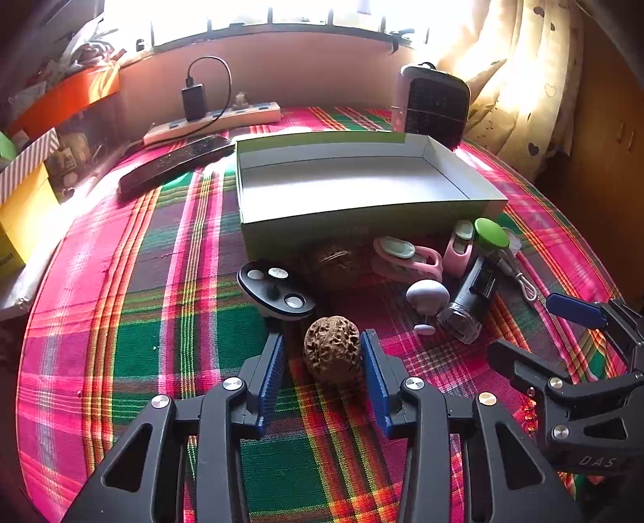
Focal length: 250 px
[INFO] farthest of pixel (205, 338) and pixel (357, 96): pixel (357, 96)
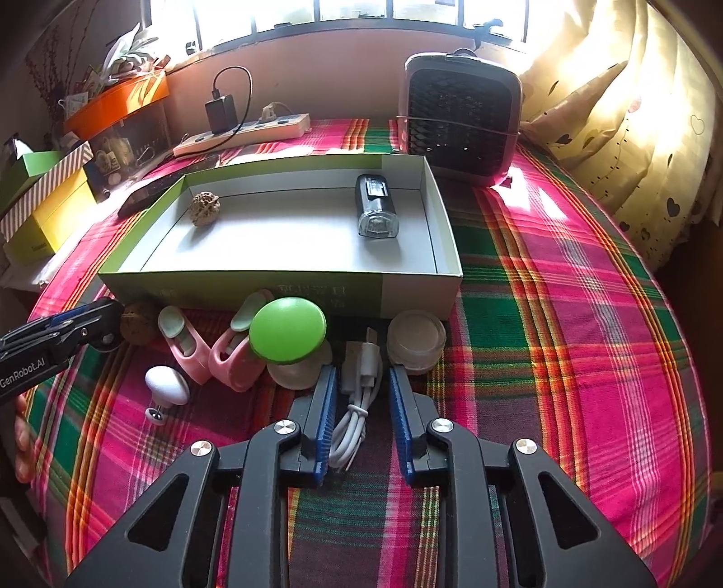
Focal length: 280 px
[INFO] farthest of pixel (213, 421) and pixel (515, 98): pixel (515, 98)
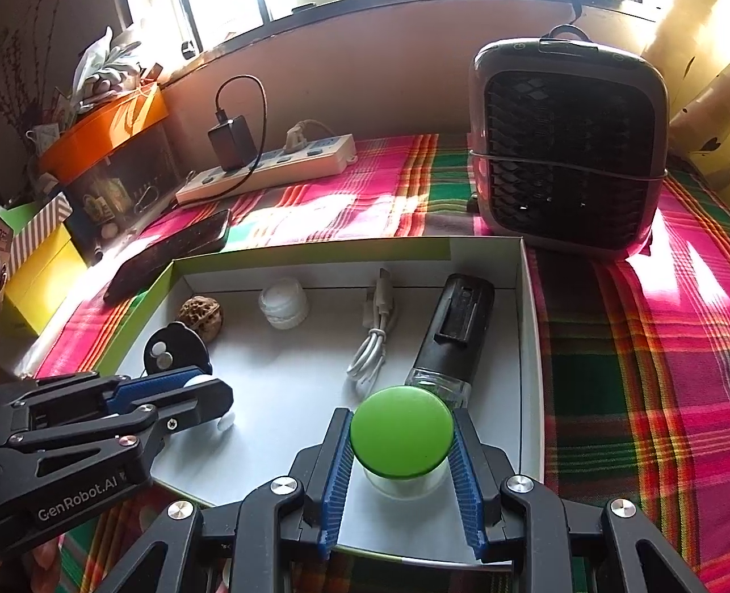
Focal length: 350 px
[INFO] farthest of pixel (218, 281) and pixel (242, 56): pixel (242, 56)
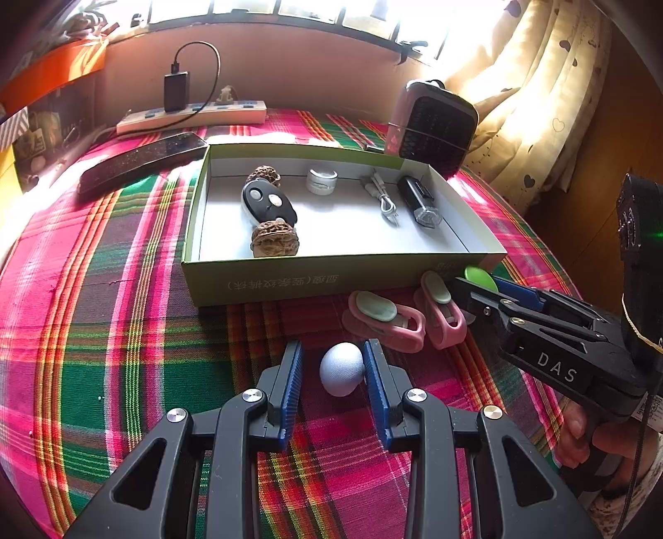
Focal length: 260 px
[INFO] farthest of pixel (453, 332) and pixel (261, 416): pixel (453, 332)
